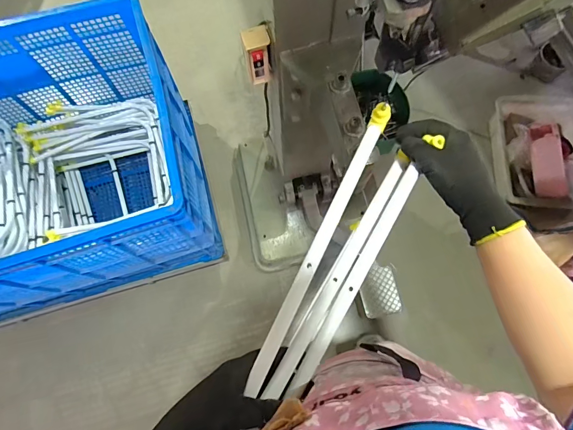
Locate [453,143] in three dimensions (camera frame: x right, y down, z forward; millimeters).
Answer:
(186, -80, 406)

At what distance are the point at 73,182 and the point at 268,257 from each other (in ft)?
2.612

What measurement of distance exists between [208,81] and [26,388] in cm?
140.0

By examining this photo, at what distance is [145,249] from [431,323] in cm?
108.4

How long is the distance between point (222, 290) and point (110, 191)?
0.588 m

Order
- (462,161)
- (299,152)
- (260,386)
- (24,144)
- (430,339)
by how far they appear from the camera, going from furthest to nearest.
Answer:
(430,339) → (24,144) → (299,152) → (462,161) → (260,386)

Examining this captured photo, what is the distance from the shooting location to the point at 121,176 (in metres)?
1.383

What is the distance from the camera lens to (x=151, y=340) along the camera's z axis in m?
1.336

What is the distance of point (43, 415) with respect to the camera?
1.222m

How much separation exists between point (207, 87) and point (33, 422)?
4.829 feet

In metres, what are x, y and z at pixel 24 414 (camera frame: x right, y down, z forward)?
(-0.869, 0.663, 1.206)

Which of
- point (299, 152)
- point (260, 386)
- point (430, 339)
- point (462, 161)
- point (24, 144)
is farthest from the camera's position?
point (430, 339)

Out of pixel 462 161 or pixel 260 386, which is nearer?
pixel 260 386

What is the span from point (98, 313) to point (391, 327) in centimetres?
105.5

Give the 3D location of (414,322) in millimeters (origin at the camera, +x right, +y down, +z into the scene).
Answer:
(510, 428, 1456)

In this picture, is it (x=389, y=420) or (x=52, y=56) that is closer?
(x=389, y=420)

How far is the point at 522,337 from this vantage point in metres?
0.346

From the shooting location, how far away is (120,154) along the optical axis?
1368 mm

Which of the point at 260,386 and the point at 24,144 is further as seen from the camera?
the point at 24,144

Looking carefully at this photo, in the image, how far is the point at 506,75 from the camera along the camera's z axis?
1.592 metres

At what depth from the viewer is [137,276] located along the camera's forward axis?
4.121 feet

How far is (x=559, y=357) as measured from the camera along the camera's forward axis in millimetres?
318

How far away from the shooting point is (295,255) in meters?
1.348
